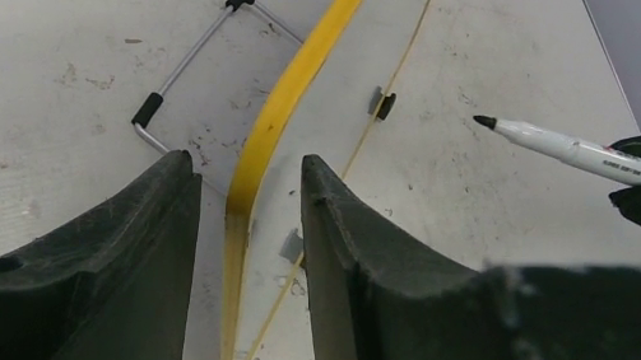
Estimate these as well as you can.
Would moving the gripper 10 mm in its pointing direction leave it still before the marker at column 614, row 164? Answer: yes
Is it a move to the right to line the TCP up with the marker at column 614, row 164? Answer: yes
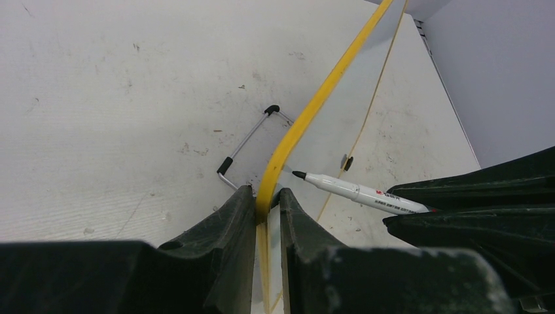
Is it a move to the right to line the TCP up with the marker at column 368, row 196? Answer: yes
